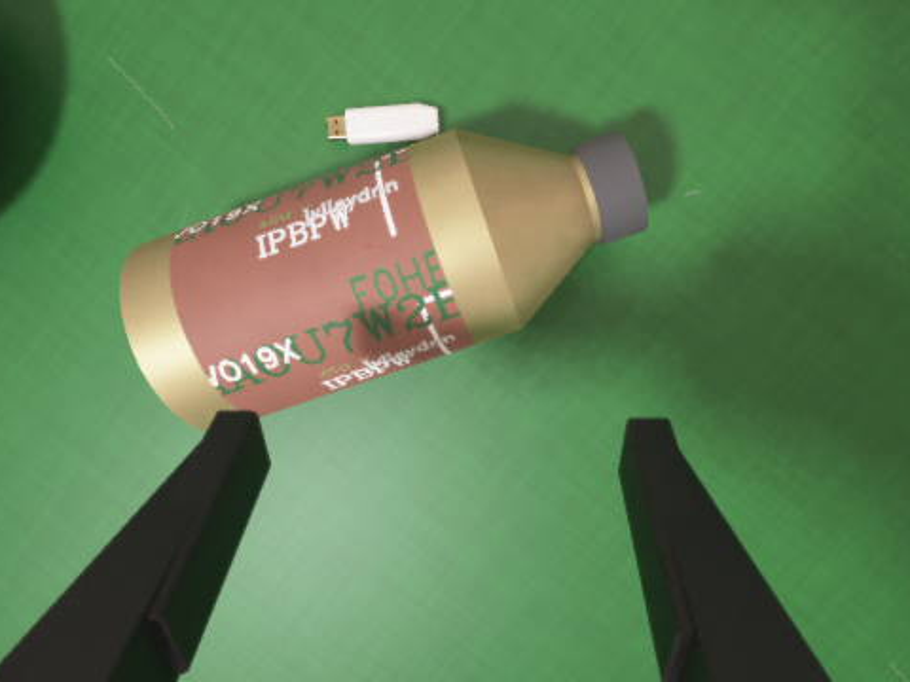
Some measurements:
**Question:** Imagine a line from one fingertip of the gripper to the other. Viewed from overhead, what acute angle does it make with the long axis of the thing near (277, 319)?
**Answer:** 20 deg

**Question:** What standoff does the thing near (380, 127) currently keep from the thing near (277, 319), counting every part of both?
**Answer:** 1.7 cm

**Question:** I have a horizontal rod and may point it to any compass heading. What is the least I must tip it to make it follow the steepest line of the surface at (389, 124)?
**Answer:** 2 deg

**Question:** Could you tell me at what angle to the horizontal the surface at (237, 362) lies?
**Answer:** 26 deg

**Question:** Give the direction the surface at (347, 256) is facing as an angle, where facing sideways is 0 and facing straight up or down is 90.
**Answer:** 85 deg

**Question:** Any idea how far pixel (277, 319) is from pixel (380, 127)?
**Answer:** 8.4 cm

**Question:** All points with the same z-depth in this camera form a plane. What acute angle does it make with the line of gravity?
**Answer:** 83 deg

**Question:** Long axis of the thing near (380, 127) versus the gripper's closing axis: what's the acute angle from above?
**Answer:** 4 deg

